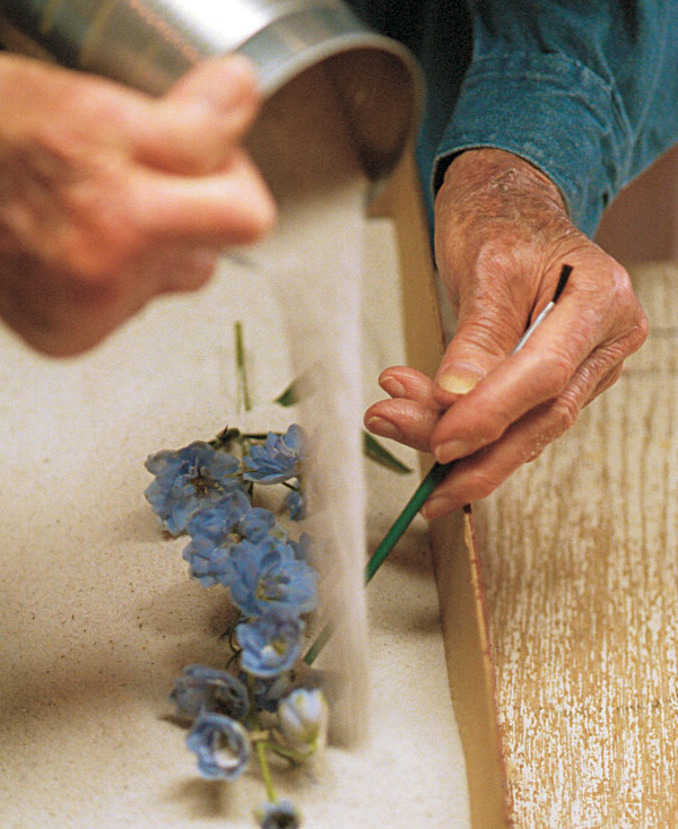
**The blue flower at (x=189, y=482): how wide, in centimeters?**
4.0 centimeters.

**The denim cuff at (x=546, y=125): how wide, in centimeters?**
9.4 centimeters.

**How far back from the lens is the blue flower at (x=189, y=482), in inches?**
23.4 inches.

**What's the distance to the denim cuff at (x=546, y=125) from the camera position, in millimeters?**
682 millimeters.

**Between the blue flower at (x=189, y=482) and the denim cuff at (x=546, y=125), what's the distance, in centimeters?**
25.2 centimeters.

